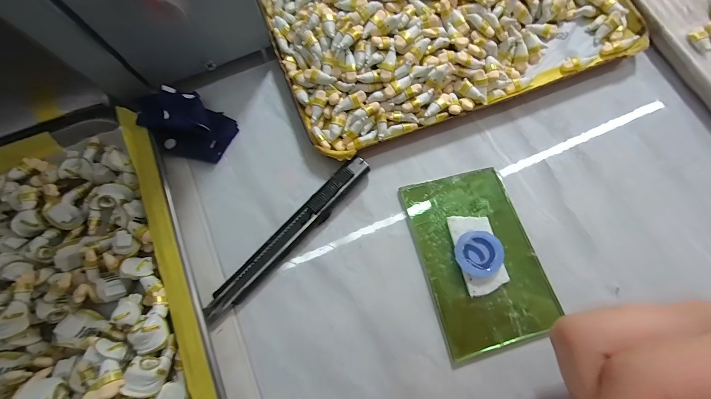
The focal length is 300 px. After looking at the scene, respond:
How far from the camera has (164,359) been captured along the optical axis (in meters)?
0.160

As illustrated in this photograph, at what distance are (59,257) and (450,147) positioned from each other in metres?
0.248

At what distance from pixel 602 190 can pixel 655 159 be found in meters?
0.042

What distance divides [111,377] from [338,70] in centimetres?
21.1

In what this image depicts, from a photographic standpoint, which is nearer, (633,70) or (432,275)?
(432,275)

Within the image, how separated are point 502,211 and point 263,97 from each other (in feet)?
0.598

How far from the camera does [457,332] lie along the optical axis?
17.1 centimetres

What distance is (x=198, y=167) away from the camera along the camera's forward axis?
208 millimetres

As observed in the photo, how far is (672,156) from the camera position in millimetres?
198

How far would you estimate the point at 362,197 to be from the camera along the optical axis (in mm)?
199

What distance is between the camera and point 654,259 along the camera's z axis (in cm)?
18.2

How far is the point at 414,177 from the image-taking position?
0.201 meters

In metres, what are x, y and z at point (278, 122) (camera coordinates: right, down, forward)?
(-0.055, -0.055, 0.215)

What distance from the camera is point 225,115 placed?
21.4 cm

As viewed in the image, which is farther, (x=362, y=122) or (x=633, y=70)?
(x=633, y=70)

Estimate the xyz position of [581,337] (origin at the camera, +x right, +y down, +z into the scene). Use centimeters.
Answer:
(7.8, 4.8, 10.4)

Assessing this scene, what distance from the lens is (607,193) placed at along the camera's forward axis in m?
0.194

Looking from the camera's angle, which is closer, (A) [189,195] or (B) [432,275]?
(B) [432,275]

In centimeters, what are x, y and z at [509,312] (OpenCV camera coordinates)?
(8.9, 6.5, 17.3)

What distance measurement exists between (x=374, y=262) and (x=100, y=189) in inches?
7.00

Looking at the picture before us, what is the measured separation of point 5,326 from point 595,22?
408 mm
